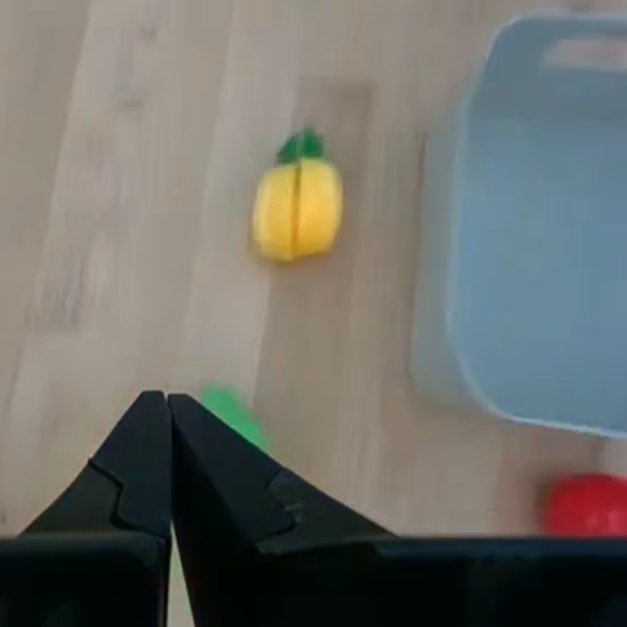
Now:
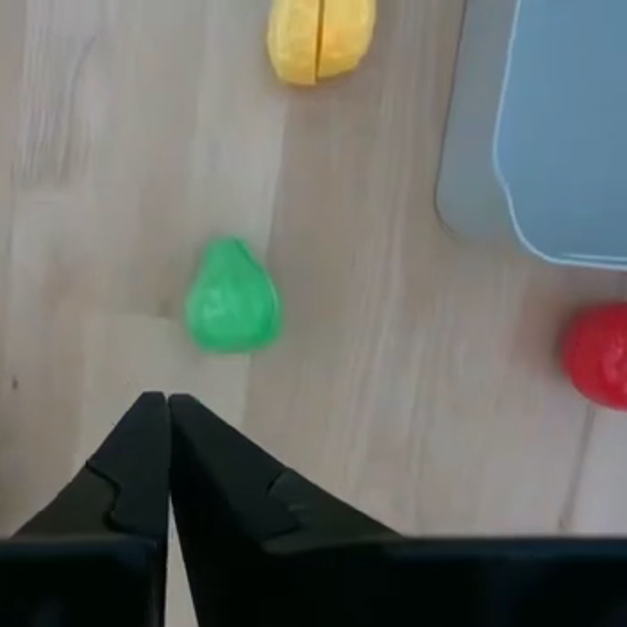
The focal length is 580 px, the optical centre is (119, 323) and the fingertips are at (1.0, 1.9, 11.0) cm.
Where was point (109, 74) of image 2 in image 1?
[118, 240]
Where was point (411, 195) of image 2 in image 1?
[385, 362]
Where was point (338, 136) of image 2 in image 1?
[317, 307]
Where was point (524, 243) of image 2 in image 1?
[479, 398]
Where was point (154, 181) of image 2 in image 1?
[152, 331]
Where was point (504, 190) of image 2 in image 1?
[459, 351]
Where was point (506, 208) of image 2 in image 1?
[458, 362]
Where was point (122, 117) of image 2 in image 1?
[127, 275]
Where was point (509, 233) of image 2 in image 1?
[461, 385]
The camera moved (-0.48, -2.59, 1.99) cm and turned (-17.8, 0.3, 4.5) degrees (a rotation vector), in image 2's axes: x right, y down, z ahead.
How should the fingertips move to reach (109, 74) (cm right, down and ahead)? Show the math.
In image 1: (118, 240)
Lens distortion: small
Corrected for the turn = (118, 240) rotated by (17.8, -0.3, -4.5) degrees = (100, 42)
Shift in y = 42 − 74 = -32 px
Pixels from centre = 42 − 323 = -281 px
Depth = (focal length × move down − pixels from centre × move ahead) ÷ shift = (580 × (-2.59) − (-281) × 1.99) ÷ (-32) = (-1502.2 − (-559.19)) ÷ (-32) = -943.01 ÷ (-32) = 29.5 cm
Right of the camera = (x − centre x) × depth ÷ focal length = (109 − 119) × 29.5 ÷ 580 = -0.5 cm
Down from the camera = (y − centre y) × depth ÷ focal length = (74 − 323) × 29.5 ÷ 580 = -12.7 cm
From the fingertips = (right, down, depth) − fingertips = (-0.5, -12.7, 29.5) − (1.0, 1.9, 11.0) = (-1.5, -14.6, 18.5) cm
Would the fingertips close on that exact spot? no
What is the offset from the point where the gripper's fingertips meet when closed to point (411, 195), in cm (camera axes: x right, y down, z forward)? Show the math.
In image 1: (385, 362)
Lens distortion: small
Corrected for the turn = (385, 362) rotated by (17.8, -0.3, -4.5) degrees = (385, 157)
Shift in y = 157 − 195 = -38 px
Pixels from centre = 157 − 323 = -166 px
Depth = (focal length × move down − pixels from centre × move ahead) ÷ shift = (580 × (-2.59) − (-166) × 1.99) ÷ (-38) = (-1502.2 − (-330.34)) ÷ (-38) = -1171.86 ÷ (-38) = 30.8 cm
Right of the camera ≈ 15.7 cm
Down from the camera ≈ -6.9 cm
From the fingertips = (right, down, depth) − fingertips = (15.7, -6.9, 30.8) − (1.0, 1.9, 11.0) = (14.7, -8.8, 19.8) cm
Would the fingertips close on that exact spot? no
